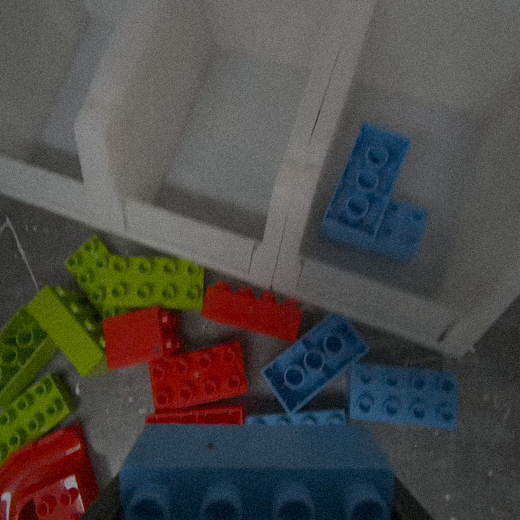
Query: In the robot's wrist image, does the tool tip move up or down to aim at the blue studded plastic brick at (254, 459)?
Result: up
